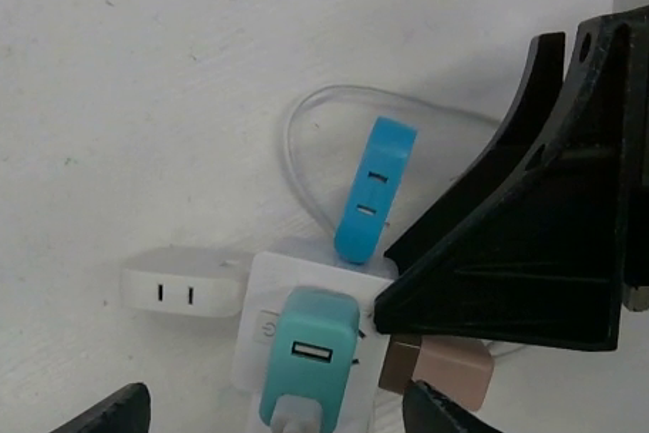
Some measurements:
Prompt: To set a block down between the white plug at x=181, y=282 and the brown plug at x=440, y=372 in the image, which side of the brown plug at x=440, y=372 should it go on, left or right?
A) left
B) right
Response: A) left

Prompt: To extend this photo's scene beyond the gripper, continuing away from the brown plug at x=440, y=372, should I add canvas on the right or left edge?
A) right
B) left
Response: B) left

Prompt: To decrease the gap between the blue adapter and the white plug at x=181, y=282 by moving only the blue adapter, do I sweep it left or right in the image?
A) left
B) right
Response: A) left

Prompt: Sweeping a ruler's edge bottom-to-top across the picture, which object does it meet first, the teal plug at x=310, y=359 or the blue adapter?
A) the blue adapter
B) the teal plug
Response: B) the teal plug

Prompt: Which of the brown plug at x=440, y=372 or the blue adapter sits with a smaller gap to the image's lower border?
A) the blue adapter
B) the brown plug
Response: B) the brown plug

